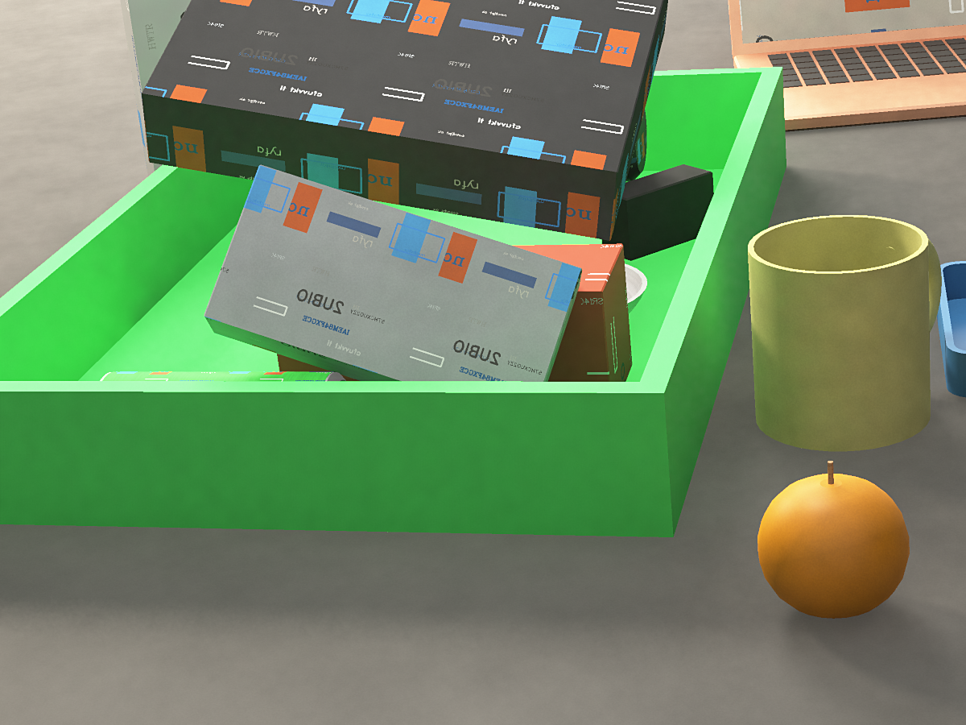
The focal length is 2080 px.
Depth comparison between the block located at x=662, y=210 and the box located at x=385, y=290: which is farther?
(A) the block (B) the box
(A)
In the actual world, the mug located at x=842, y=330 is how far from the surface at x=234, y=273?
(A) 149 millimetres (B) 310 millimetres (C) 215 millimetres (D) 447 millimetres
(B)
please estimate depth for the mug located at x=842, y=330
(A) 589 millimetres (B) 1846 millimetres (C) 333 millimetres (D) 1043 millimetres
(D)
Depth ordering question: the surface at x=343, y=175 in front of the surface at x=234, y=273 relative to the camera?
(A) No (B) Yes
(A)
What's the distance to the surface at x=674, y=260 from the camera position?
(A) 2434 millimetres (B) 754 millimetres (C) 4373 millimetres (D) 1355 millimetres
(D)
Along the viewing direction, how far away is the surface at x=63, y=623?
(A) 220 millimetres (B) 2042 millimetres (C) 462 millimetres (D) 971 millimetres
(D)
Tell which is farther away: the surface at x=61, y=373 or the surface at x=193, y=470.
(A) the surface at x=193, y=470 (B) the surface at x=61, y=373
(B)
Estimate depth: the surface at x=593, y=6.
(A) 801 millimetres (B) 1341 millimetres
(B)
